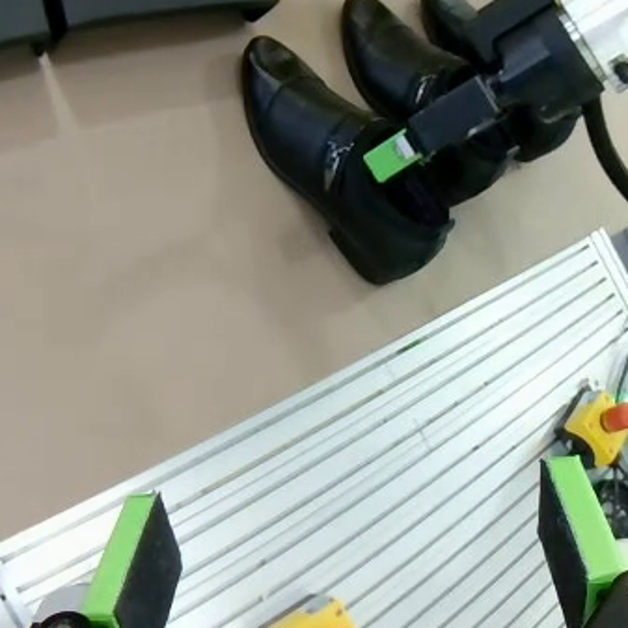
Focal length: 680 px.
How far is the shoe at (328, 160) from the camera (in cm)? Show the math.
Physical size ≈ 10.1 cm
Edge pixels: (295, 189), (380, 117)
Size in pixels = √((380 − 295)² + (189 − 117)²) = 111 px
Distance from the camera = focal length × physical size / size in pixels = 680 × 10.1 / 111 = 61.9 cm
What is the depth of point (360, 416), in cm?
74.7
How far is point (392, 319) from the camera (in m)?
0.64
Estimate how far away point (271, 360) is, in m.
0.56
